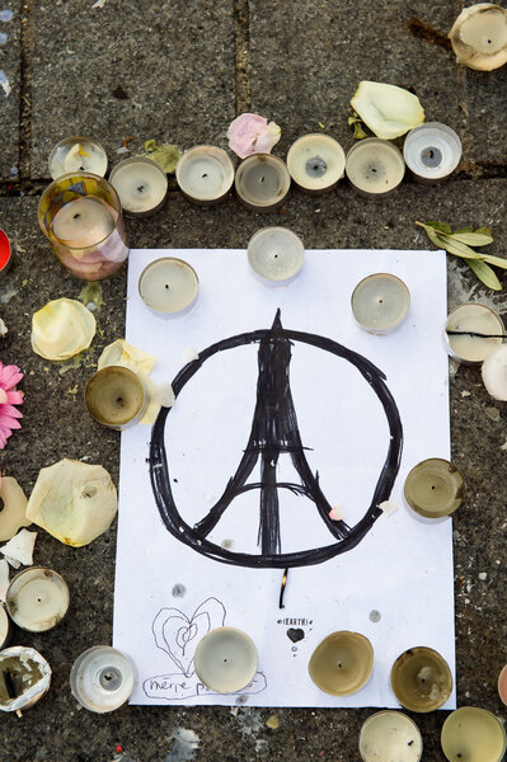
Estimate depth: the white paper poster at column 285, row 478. 74.1 cm
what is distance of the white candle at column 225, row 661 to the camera 72.1 cm
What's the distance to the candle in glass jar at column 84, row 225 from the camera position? 74.9 cm
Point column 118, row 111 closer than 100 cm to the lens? yes
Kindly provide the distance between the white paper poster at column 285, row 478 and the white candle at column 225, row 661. 11.8 cm
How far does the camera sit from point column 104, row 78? 77.7 cm
